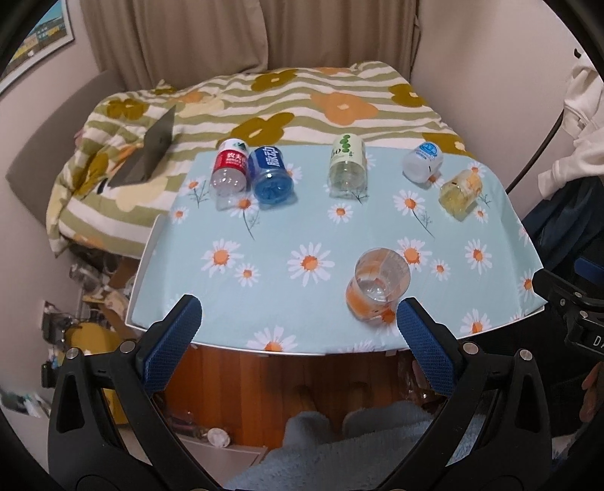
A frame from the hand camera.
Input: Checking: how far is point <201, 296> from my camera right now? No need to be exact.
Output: around 300 millimeters
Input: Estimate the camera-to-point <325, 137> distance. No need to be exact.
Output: around 743 millimeters
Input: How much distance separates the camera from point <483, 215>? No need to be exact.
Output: around 353 millimeters
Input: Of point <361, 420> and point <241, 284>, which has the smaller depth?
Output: point <241, 284>
